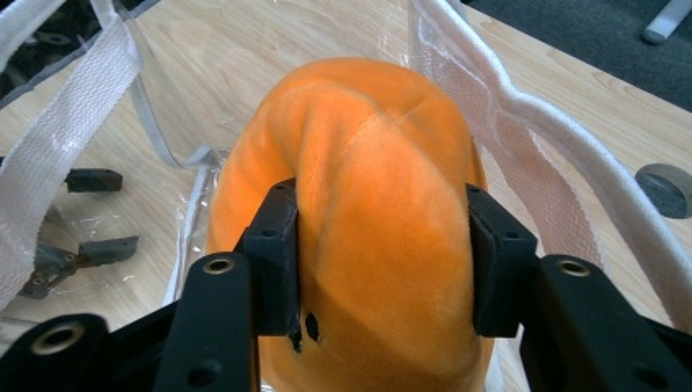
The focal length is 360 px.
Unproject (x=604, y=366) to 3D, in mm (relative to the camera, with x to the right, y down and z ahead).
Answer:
(36, 23, 48)

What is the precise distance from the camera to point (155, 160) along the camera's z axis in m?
0.335

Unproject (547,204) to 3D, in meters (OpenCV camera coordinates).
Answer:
(0.080, 0.004, 0.139)

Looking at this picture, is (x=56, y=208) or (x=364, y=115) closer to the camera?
(x=364, y=115)

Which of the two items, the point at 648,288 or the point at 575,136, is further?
the point at 648,288

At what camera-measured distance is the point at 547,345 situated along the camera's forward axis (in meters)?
0.067

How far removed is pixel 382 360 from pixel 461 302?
2.2 cm

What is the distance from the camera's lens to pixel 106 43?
0.197 m

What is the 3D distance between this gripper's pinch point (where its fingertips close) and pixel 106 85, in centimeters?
18.2

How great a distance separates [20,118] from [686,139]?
64.0 centimetres

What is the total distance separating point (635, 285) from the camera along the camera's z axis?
0.257m

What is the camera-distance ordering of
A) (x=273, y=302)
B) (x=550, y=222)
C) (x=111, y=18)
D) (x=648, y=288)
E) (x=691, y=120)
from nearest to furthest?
(x=273, y=302) → (x=550, y=222) → (x=111, y=18) → (x=648, y=288) → (x=691, y=120)

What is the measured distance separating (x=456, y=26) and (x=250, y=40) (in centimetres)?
33.4

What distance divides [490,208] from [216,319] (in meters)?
0.068

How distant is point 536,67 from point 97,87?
364 mm

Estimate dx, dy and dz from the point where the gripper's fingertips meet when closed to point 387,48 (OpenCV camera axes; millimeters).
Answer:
(35, -161, 258)

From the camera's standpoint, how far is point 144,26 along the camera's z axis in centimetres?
41.5

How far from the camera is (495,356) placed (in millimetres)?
245

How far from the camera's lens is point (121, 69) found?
203 millimetres

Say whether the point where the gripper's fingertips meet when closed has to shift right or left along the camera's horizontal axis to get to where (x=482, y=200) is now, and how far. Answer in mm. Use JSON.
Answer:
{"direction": "right", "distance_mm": 28}

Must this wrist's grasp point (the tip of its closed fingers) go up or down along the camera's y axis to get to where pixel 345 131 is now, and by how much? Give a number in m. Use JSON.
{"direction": "up", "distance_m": 0.022}

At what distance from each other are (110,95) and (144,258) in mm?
149

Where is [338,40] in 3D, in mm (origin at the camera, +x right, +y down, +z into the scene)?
(-7, -167, 380)

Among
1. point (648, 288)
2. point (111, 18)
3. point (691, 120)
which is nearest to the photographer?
point (111, 18)

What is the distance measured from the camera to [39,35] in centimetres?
16.6

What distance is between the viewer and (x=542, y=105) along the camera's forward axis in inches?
3.70

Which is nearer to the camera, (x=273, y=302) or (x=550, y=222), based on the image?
(x=273, y=302)
